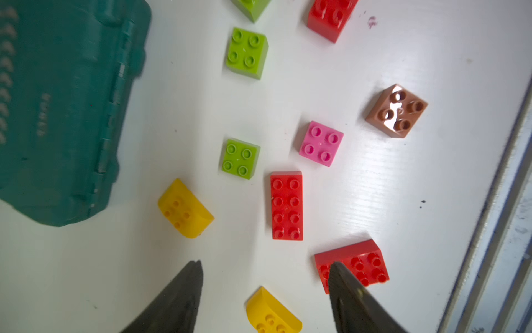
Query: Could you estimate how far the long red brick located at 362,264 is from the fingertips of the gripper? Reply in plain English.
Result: The Euclidean distance from the gripper fingertips to the long red brick located at 362,264 is 129 mm.
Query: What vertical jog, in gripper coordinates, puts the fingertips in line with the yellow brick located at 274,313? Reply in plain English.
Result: In the gripper frame, the vertical correction needed to align with the yellow brick located at 274,313 is 139 mm down.
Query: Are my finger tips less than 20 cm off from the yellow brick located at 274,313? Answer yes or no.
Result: Yes.
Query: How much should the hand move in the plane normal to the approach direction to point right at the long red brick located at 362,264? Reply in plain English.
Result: The sideways and vertical offset from the gripper's axis to the long red brick located at 362,264 is 92 mm to the right and 70 mm down.
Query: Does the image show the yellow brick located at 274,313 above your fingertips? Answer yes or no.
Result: No.
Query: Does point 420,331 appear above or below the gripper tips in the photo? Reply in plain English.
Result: Point 420,331 appears below the gripper tips in the photo.
